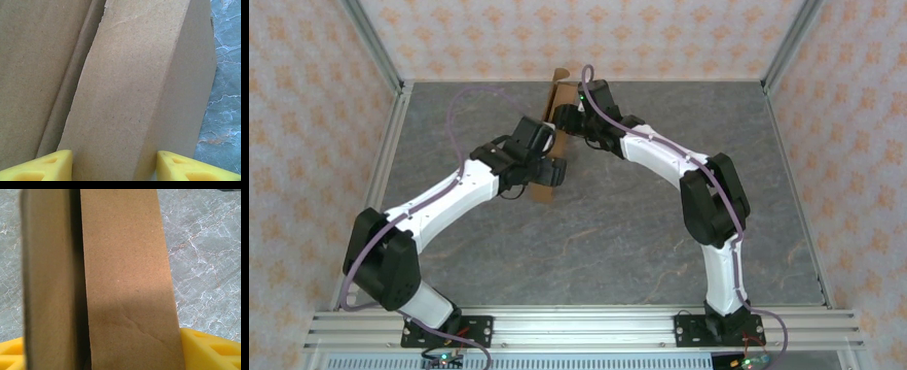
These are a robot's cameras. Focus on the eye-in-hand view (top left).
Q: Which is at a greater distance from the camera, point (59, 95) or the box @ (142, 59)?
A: That would be point (59, 95).
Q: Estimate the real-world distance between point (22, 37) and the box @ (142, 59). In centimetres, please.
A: They're about 5.5 cm apart.
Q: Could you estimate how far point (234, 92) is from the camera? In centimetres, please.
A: Close to 20.5 cm.
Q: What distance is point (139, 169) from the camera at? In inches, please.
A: It's 3.0 in away.
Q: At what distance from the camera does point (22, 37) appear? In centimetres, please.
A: Somewhere near 8.5 cm.
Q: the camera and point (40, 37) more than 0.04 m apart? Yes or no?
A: yes
